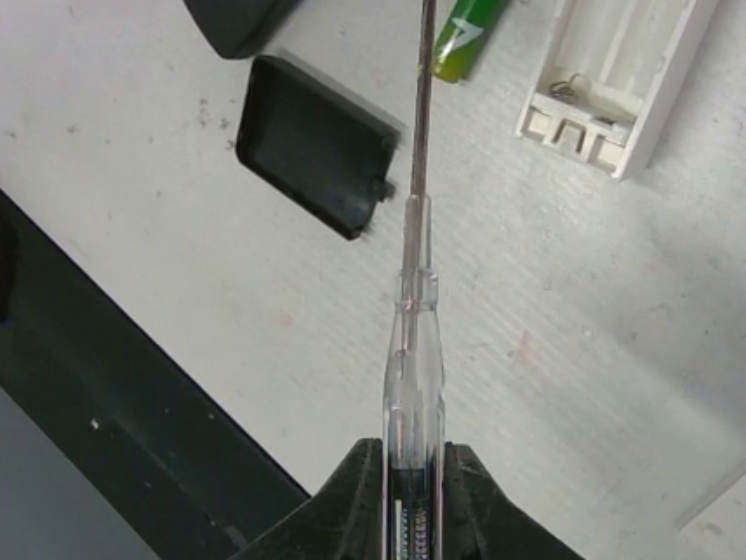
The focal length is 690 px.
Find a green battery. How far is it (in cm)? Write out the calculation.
Pixel: (454, 51)
Edge pixels: (457, 1), (495, 22)
Apparent size = sqrt((495 - 457)^2 + (22 - 1)^2) = 43 px
Actual size ≈ 1.1 cm
Distance from the camera = focal length * actual size / apparent size = 690 * 1.1 / 43 = 17.7 cm
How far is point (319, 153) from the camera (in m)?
0.22
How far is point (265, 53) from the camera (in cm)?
22.4
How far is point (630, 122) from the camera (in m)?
0.17
